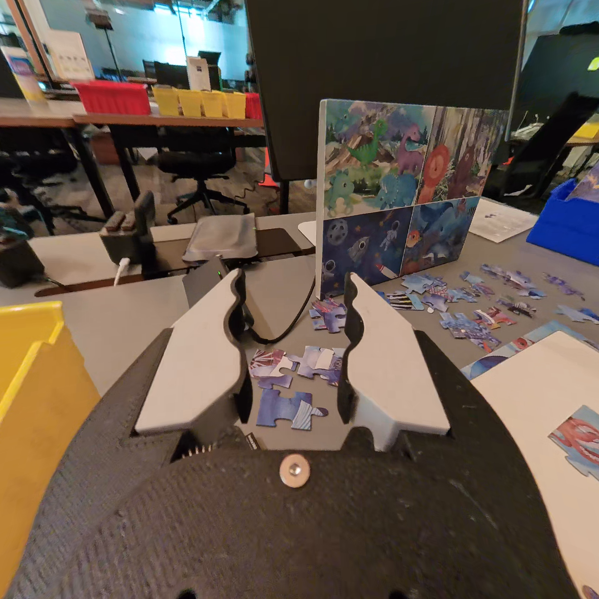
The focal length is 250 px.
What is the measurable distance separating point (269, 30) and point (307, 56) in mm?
42

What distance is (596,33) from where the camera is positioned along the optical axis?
149.20 inches

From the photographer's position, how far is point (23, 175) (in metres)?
1.16

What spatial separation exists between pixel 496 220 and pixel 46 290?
0.89m

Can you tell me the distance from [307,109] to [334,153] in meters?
0.06

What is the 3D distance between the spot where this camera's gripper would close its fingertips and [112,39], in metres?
6.32

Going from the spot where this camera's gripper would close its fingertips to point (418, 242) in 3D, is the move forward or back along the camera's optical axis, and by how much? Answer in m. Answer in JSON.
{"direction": "forward", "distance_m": 0.236}

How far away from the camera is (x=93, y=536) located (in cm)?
4.2

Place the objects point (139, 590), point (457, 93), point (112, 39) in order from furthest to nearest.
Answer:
point (112, 39) > point (457, 93) > point (139, 590)

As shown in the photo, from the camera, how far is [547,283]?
42.1 cm

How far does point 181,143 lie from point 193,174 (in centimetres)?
40.3

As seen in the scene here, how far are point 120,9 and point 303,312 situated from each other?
689.0 centimetres

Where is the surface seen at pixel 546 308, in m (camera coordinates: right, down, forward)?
(0.362, 0.013, 0.368)

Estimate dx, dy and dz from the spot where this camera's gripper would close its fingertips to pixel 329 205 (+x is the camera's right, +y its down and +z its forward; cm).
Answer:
(3.4, -9.2, 13.1)

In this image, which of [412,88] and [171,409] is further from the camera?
[412,88]

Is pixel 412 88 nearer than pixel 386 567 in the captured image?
No

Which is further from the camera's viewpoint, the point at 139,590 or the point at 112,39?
the point at 112,39

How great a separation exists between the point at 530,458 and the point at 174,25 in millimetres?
7017

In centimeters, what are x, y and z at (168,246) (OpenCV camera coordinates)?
(-22.2, -9.0, 42.8)

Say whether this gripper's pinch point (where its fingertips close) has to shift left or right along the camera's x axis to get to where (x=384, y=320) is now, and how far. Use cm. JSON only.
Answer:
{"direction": "right", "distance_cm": 3.3}

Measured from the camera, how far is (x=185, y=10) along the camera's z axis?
455.9 cm

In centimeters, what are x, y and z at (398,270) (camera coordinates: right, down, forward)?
(15.6, -4.5, 39.8)

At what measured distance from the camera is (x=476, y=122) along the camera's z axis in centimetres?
33.0

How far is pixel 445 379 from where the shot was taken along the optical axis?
0.242ft

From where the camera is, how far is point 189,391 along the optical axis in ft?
0.23

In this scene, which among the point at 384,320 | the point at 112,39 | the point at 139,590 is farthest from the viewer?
the point at 112,39

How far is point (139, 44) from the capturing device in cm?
431.2
